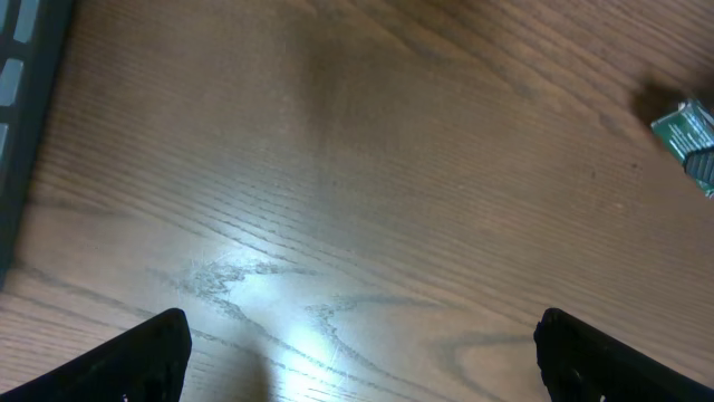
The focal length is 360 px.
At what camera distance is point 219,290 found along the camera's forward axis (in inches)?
11.03

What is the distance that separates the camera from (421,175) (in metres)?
0.286

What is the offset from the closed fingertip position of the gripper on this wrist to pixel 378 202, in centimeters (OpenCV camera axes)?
(1.6, -3.3, 19.0)

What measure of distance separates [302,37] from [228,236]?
6.16 inches

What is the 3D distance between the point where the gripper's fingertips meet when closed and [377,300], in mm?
208

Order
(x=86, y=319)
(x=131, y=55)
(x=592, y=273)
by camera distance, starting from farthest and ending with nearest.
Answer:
(x=592, y=273) > (x=86, y=319) > (x=131, y=55)

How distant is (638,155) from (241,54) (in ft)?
1.092

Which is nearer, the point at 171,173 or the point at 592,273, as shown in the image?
the point at 171,173

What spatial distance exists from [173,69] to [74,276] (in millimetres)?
169

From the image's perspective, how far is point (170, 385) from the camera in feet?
0.283

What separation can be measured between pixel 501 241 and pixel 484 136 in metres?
0.089

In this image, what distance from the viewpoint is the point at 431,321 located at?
0.306 m

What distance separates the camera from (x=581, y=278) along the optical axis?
31.7cm

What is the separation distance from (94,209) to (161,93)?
9.7 cm

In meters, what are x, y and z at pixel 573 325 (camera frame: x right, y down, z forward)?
(0.048, 0.028, 0.080)

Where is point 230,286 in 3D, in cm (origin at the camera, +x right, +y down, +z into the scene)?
(-10.0, 6.5, 28.1)

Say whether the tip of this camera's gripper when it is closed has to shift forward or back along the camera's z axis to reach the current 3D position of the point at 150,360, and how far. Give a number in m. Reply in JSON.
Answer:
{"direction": "back", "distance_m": 0.017}

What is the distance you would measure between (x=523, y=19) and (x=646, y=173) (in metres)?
0.171

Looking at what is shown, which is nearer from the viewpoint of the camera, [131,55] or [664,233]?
[131,55]

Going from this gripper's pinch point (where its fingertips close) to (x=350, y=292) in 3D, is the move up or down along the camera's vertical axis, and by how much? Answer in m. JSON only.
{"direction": "down", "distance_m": 0.039}

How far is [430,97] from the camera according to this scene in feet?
0.911

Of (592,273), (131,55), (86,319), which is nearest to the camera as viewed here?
(131,55)

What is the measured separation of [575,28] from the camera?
0.283 meters

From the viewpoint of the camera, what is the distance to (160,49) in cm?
25.0

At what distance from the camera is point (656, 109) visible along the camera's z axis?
30.3cm

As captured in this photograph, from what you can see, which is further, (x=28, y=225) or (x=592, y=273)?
(x=592, y=273)

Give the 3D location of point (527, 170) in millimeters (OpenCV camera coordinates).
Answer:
(138, -26, 296)
